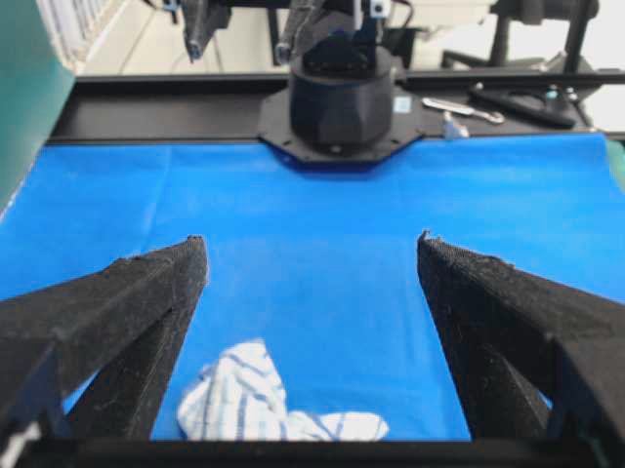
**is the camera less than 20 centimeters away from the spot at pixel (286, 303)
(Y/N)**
N

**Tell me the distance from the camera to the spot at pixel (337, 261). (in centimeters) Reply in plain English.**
The depth is 60.7 centimeters.

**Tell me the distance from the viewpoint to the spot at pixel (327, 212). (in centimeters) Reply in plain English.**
Close to 67.2 centimeters.

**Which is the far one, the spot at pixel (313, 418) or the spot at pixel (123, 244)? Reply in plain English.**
The spot at pixel (123, 244) is more distant.

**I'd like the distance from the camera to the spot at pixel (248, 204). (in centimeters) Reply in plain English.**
Estimated at 68.9 centimeters.

